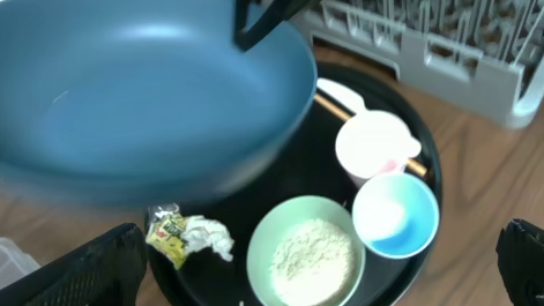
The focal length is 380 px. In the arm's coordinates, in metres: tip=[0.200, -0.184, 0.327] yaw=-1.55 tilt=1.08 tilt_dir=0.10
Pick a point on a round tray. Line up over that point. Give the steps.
Round tray: pixel (206, 289)
Where the gripper would land: below the image
Error right in the image ≈ -0.176 m
Error up in the image ≈ 0.047 m
Image right, in the arm's axes = (cos(yaw), sin(yaw)) = (cos(-1.55), sin(-1.55)) = (0.021, -1.000)
Image up, in the arm's axes = (-sin(yaw), cos(yaw)) = (1.000, 0.021)
Move = error right × image right + error up × image up = -0.176 × (0.021, -1.000) + 0.047 × (1.000, 0.021) = (0.043, 0.177) m
New position = tip + move = (0.200, -0.184) + (0.043, 0.177) = (0.243, -0.007) m
Distance to move = √(0.043² + 0.177²) = 0.182 m
Already lined up (within 0.02 m)? 0.182 ≥ 0.02, so no
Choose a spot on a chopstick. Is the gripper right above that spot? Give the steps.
Chopstick: pixel (338, 110)
Where the gripper would land: below the image
Error right in the image ≈ -0.024 m
Error up in the image ≈ 0.266 m
Image right, in the arm's axes = (cos(yaw), sin(yaw)) = (cos(-1.55), sin(-1.55)) = (0.021, -1.000)
Image up, in the arm's axes = (-sin(yaw), cos(yaw)) = (1.000, 0.021)
Move = error right × image right + error up × image up = -0.024 × (0.021, -1.000) + 0.266 × (1.000, 0.021) = (0.265, 0.030) m
New position = tip + move = (0.200, -0.184) + (0.265, 0.030) = (0.465, -0.154) m
Distance to move = √(0.265² + 0.030²) = 0.267 m
Lined up (within 0.02 m)? 0.267 ≥ 0.02, so no
